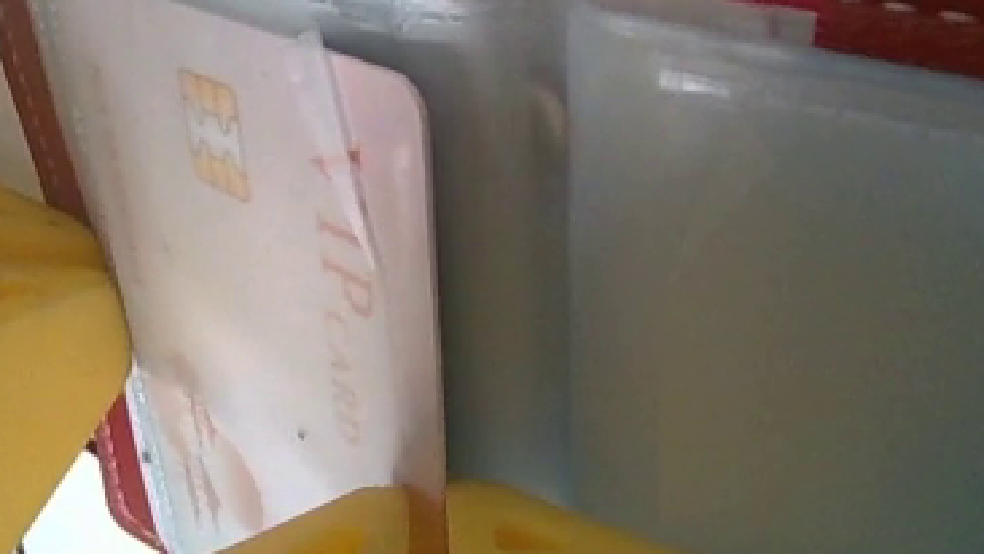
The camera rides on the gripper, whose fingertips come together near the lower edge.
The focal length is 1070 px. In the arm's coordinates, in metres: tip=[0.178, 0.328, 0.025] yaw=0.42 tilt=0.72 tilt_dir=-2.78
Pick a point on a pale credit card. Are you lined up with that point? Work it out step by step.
Pale credit card: pixel (272, 275)
Going straight down, the gripper lands at: (479, 498)
Gap right in the picture ≈ -0.024 m
Gap up in the picture ≈ 0.016 m
Picture right, in the arm's axes = (cos(yaw), sin(yaw)) = (cos(0.42), sin(0.42)) = (0.913, 0.408)
Picture up, in the arm's axes = (-sin(yaw), cos(yaw)) = (-0.408, 0.913)
Move = gap right · picture right + gap up · picture up = -0.024 · (0.913, 0.408) + 0.016 · (-0.408, 0.913) = (-0.028, 0.005) m
Goal = tip + move = (0.178, 0.328) + (-0.028, 0.005) = (0.150, 0.333) m
Length of the move = √((-0.028)² + 0.005²) = 0.028 m
Lined up (within 0.02 m)? 0.028 ≥ 0.02, so no
